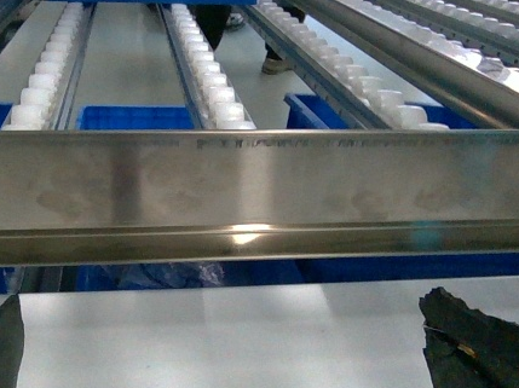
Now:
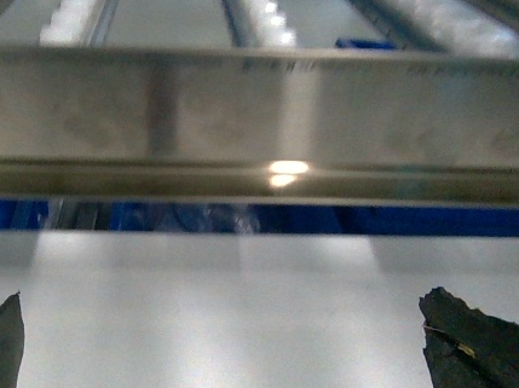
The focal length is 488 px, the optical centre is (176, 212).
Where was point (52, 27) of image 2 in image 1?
[22, 104]
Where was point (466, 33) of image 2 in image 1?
[389, 101]
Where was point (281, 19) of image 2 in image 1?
[230, 94]
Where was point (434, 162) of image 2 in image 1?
[369, 218]
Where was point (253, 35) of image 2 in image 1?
[206, 107]
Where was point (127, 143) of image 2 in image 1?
[96, 213]
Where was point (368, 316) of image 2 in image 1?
[324, 358]
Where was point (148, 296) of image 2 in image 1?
[119, 352]
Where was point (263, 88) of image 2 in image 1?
[215, 162]
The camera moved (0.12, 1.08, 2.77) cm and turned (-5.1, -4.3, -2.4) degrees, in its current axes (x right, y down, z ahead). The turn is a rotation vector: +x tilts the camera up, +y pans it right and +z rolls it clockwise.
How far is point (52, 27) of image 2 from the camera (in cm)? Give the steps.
Match in image 1: (22, 104)
Lens distortion: small
With the camera's turn undone = (22, 104) rotated by (5.1, 4.3, 2.4) degrees = (64, 54)
Parallax in y = 54 - 27 = 27 px
Pixels from centre = 54 - 212 = -158 px
Depth = (focal length * move down - pixels from centre * move ahead) / parallax = (488 * 1.08 - (-158) * 2.77) / 27 = (527.04 - (-437.66)) / 27 = 964.7 / 27 = 35.7 cm
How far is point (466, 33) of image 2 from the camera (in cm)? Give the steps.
Match in image 1: (389, 101)
Lens distortion: small
With the camera's turn undone = (389, 101) rotated by (5.1, 4.3, 2.4) degrees = (446, 60)
Parallax in y = 60 - 33 = 27 px
Pixels from centre = 60 - 212 = -152 px
Depth = (focal length * move down - pixels from centre * move ahead) / parallax = (488 * 1.08 - (-152) * 2.77) / 27 = (527.04 - (-421.04)) / 27 = 948.08 / 27 = 35.1 cm
